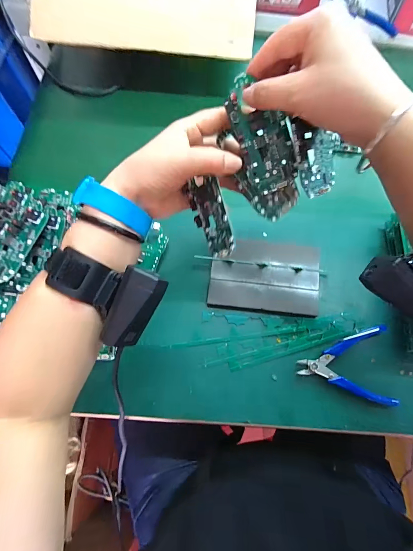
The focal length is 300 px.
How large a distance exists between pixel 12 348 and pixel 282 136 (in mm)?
283

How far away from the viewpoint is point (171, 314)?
40.0 cm

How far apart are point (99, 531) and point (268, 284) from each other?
1.788 ft

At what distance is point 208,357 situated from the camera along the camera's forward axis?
375 millimetres

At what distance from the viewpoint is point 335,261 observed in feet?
1.362

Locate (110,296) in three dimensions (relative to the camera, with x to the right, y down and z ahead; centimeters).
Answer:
(-7.9, 1.9, 25.3)

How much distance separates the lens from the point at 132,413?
0.350 metres

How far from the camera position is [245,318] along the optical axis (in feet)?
1.281

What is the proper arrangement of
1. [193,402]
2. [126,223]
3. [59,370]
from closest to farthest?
[59,370], [126,223], [193,402]

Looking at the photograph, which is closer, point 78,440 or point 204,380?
point 204,380

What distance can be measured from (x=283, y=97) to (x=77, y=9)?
47.3 cm

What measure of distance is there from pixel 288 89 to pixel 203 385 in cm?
31.5

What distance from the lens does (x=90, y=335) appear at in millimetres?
258

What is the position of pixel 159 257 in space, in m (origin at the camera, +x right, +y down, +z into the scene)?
(-0.063, -0.024, 0.413)

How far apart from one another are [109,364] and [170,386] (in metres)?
0.080

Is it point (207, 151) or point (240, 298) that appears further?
point (240, 298)

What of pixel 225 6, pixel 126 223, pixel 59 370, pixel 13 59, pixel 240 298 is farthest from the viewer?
pixel 13 59

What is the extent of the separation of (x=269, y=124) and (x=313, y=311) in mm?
237

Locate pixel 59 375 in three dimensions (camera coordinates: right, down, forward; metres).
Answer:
(-0.113, 0.078, 0.233)

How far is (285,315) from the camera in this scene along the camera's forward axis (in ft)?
1.286

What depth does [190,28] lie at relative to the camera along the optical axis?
55.5 cm

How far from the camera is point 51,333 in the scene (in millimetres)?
235

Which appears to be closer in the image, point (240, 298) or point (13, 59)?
point (240, 298)
